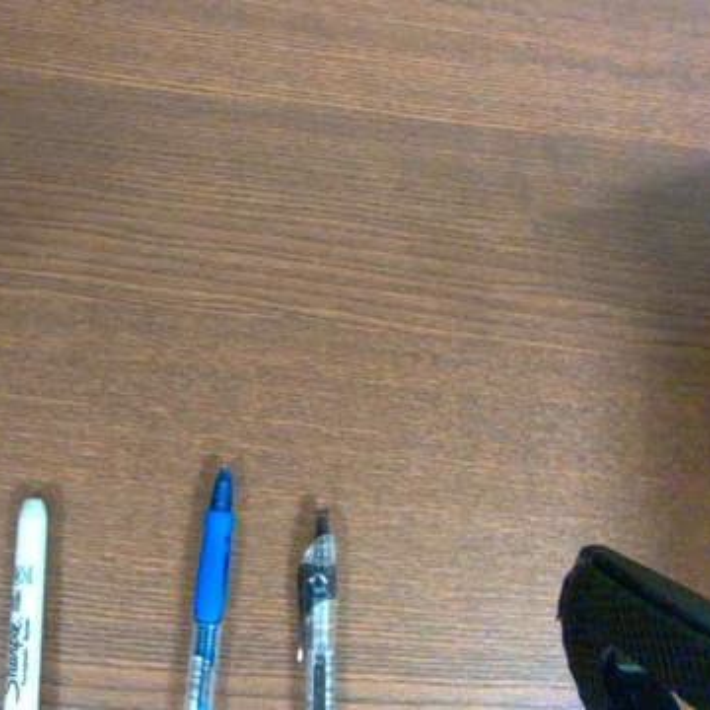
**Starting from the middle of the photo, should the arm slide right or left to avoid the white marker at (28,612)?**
right

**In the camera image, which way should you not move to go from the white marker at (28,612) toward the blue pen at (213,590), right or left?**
left

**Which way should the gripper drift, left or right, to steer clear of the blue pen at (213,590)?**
right

